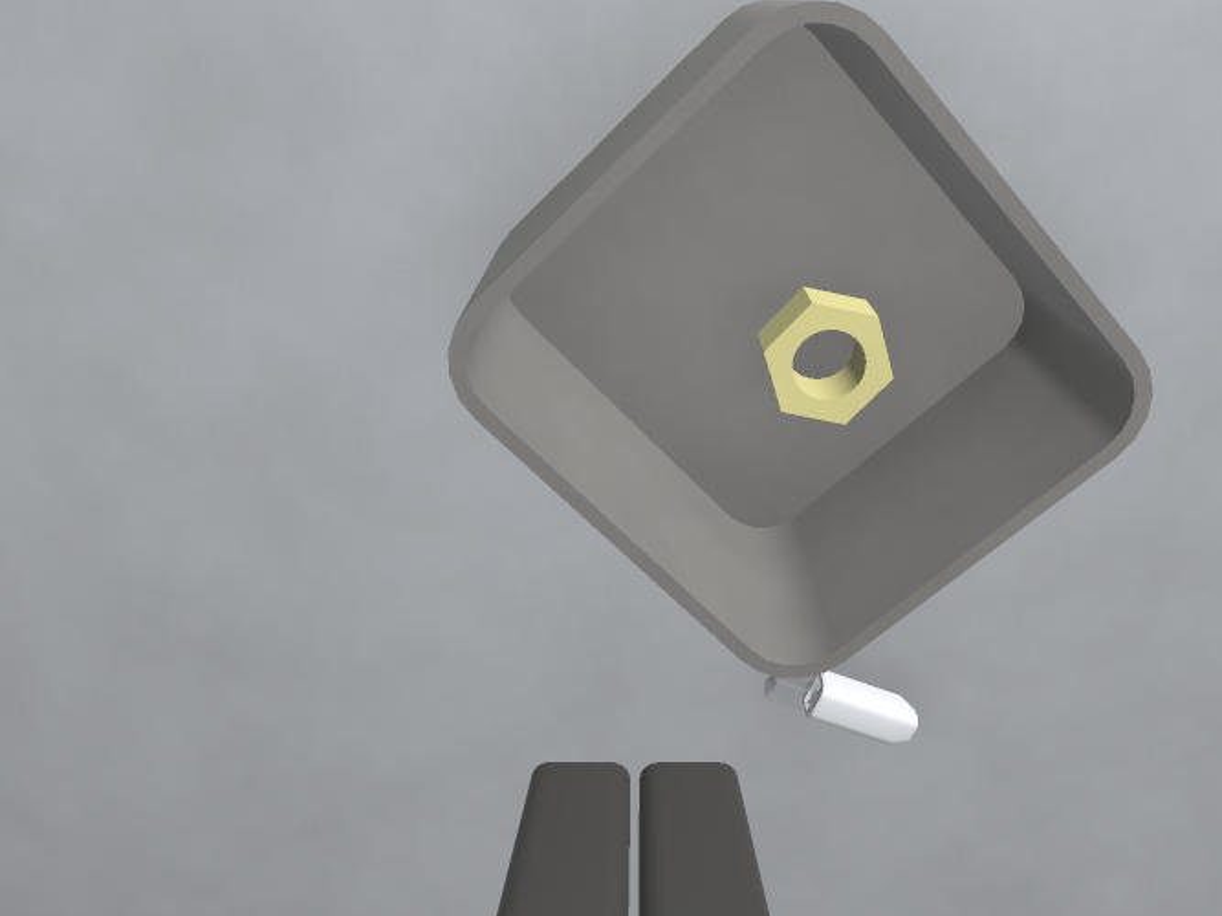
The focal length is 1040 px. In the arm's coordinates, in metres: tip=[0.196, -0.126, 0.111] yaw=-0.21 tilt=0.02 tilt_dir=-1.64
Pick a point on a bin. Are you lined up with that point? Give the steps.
Bin: pixel (689, 301)
Where the gripper would land: (637, 282)
Gap right in the picture ≈ 0.015 m
Gap up in the picture ≈ -0.005 m
Picture right, in the arm's axes = (cos(yaw), sin(yaw)) = (cos(-0.21), sin(-0.21)) = (0.978, -0.208)
Picture up, in the arm's axes = (-sin(yaw), cos(yaw)) = (0.208, 0.978)
Move = gap right · picture right + gap up · picture up = 0.015 · (0.978, -0.208) + (-0.005) · (0.208, 0.978) = (0.014, -0.008) m
New position = tip + move = (0.196, -0.126) + (0.014, -0.008) = (0.210, -0.134) m
Length of the move = √(0.014² + (-0.008)²) = 0.016 m
Lined up (within 0.02 m)? 0.016 < 0.02, so yes
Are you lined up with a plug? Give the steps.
Plug: pixel (847, 706)
Where the gripper would land: (637, 282)
Gap right in the picture ≈ 0.069 m
Gap up in the picture ≈ -0.137 m
Picture right, in the arm's axes = (cos(yaw), sin(yaw)) = (cos(-0.21), sin(-0.21)) = (0.978, -0.208)
Picture up, in the arm's axes = (-sin(yaw), cos(yaw)) = (0.208, 0.978)
Move = gap right · picture right + gap up · picture up = 0.069 · (0.978, -0.208) + (-0.137) · (0.208, 0.978) = (0.039, -0.148) m
New position = tip + move = (0.196, -0.126) + (0.039, -0.148) = (0.235, -0.274) m
Length of the move = √(0.039² + (-0.148)²) = 0.153 m
Lined up (within 0.02 m)? 0.153 ≥ 0.02, so no
